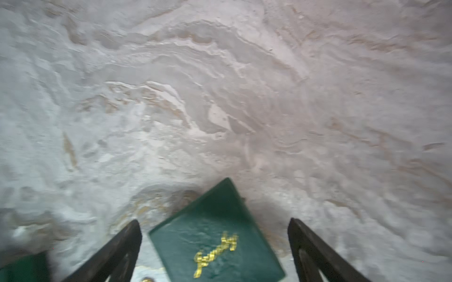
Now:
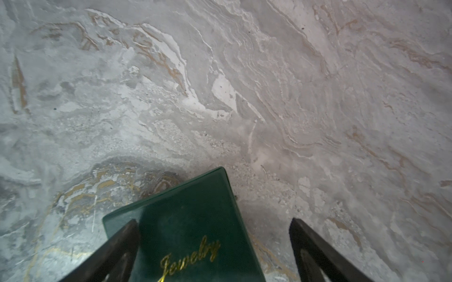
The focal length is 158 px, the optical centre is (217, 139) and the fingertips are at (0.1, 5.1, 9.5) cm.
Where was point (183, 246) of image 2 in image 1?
[209, 243]
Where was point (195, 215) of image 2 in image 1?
[214, 218]
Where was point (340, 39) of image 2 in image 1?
[304, 49]
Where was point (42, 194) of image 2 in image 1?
[98, 228]
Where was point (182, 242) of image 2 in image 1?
[208, 240]
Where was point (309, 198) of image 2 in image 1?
[306, 187]
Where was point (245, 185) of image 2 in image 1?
[250, 187]
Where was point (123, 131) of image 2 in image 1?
[147, 166]
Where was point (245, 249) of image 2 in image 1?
[259, 239]
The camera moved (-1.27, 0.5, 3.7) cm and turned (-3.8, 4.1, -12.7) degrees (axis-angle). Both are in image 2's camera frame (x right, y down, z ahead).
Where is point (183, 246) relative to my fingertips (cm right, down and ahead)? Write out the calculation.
Match in image 1: (209, 243)
Lens distortion: small
Corrected for the turn = (209, 243) rotated by (3.8, -4.1, 12.7) degrees = (177, 224)
Disparity in y = 224 - 246 = -22 px
Pixels from centre = 224 - 139 = 85 px
Depth = (focal length · move down - pixels from centre · move ahead) / disparity = (158 · 0.5 - 85 · 3.7) / (-22) = (79 - 314.5) / (-22) = -235.5 / (-22) = 10.7 cm
Right of the camera ≈ -2.3 cm
Down from the camera ≈ 6.8 cm
From the fingertips = (right, down, depth) - fingertips = (-2.3, 6.8, 10.7) - (0.1, 5.1, 9.5) = (-2.4, 1.7, 1.2) cm
Between the fingers? no
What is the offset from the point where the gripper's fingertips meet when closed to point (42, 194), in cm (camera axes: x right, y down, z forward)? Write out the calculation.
Match in image 1: (98, 228)
Lens distortion: small
Corrected for the turn = (98, 228) rotated by (3.8, -4.1, 12.7) degrees = (67, 190)
Disparity in x = 67 - 42 = 25 px
Pixels from centre = 67 - 217 = -150 px
Depth = (focal length · move right - pixels from centre · move ahead) / disparity = (158 · (-1.27) - (-150) · 3.7) / 25 = (-200.66 - (-555)) / 25 = 354.34 / 25 = 14.2 cm
Right of the camera ≈ -15.7 cm
Down from the camera ≈ 4.7 cm
From the fingertips = (right, down, depth) - fingertips = (-15.7, 4.7, 14.2) - (0.1, 5.1, 9.5) = (-15.8, -0.4, 4.7) cm
Between the fingers? no
